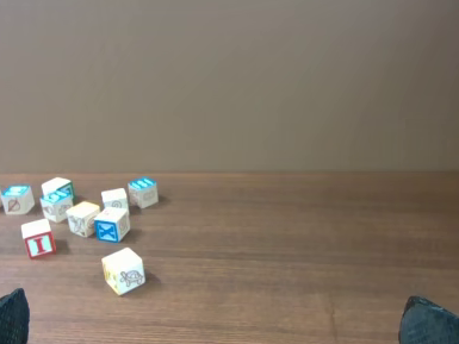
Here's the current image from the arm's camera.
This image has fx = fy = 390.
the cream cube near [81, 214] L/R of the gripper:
Left
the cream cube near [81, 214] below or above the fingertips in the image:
Above
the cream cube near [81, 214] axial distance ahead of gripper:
0.331 meters
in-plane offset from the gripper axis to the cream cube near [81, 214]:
0.163 meters to the left / 0.169 meters down
